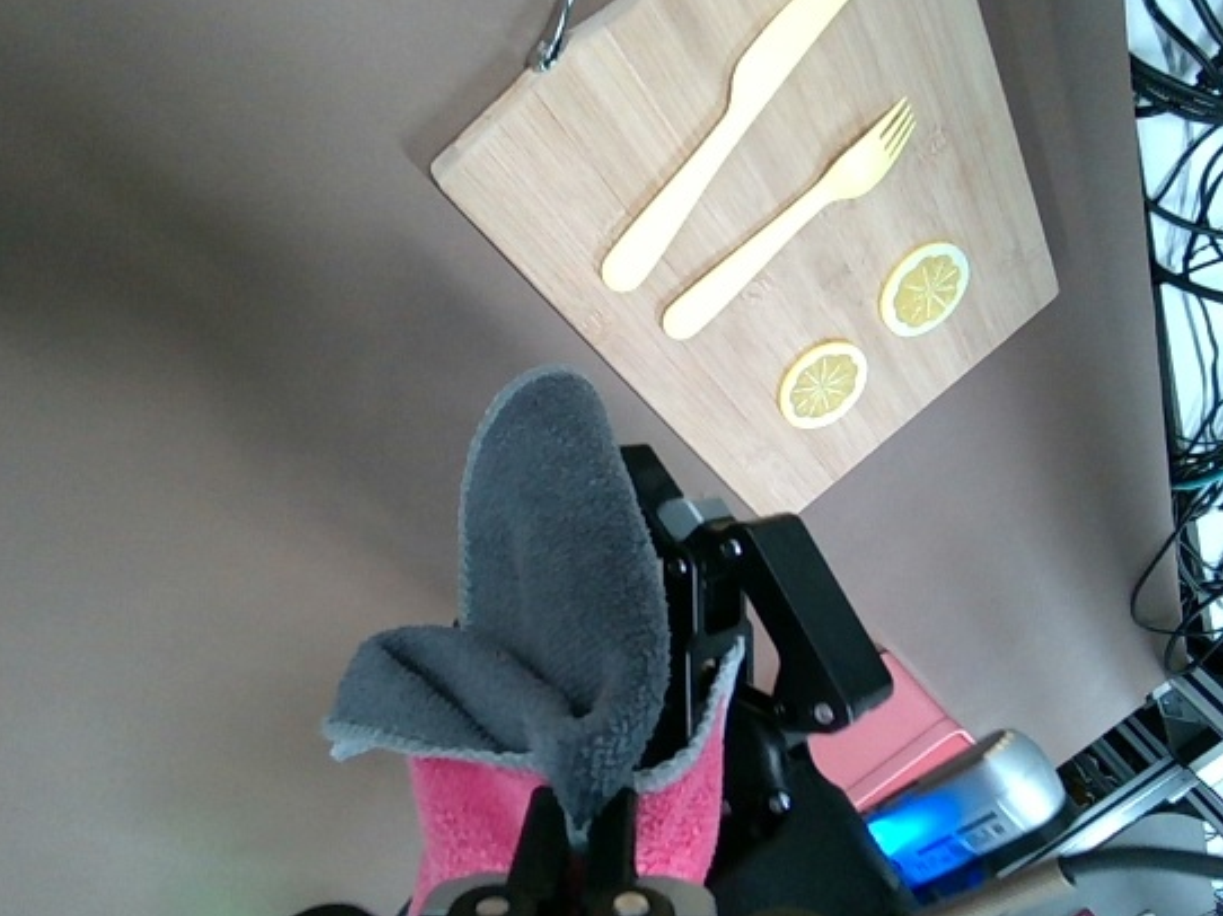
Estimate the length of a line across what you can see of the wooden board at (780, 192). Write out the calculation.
Physical span ≈ 24.5 cm
Edge pixels: (599, 350), (980, 21)
Apparent span = √((980 − 599)² + (350 − 21)²) = 503 px
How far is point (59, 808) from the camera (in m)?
0.512
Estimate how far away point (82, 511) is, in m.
0.400
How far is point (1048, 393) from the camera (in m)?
0.653
